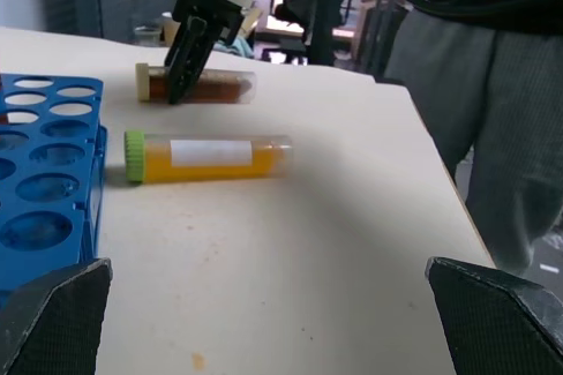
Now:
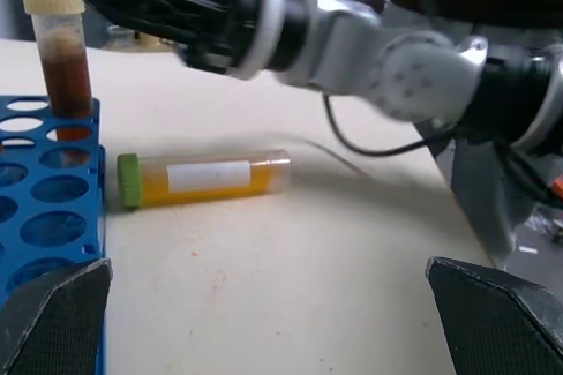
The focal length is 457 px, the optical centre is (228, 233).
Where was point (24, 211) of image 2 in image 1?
[22, 172]
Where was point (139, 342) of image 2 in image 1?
[125, 302]
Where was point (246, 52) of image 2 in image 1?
moved
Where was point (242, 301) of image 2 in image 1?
[232, 272]
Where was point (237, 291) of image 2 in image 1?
[227, 262]
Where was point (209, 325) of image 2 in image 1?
[196, 292]
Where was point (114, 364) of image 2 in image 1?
hidden
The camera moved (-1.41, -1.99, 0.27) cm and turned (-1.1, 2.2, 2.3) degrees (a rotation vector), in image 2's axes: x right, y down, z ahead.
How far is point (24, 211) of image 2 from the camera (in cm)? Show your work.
Same point in image 1: (22, 172)
Lens distortion: small
Without the rotation = (22, 172) rotated by (1.1, -2.2, -2.3) degrees = (-3, 171)
Shift in y = 171 − 211 = -40 px
Pixels from centre = 171 − 233 = -62 px
Depth = (focal length × move down − pixels from centre × move ahead) ÷ shift = (457 × (-1.99) − (-62) × 0.27) ÷ (-40) = (-909.43 − (-16.74)) ÷ (-40) = -892.69 ÷ (-40) = 22.3 cm
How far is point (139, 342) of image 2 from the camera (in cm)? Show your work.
Same point in image 1: (125, 302)
Lens distortion: small
Without the rotation = (125, 302) rotated by (1.1, -2.2, -2.3) degrees = (109, 298)
Shift in y = 298 − 342 = -44 px
Pixels from centre = 298 − 233 = 65 px
Depth = (focal length × move down − pixels from centre × move ahead) ÷ shift = (457 × (-1.99) − 65 × 0.27) ÷ (-44) = (-909.43 − 17.55) ÷ (-44) = -926.98 ÷ (-44) = 21.1 cm
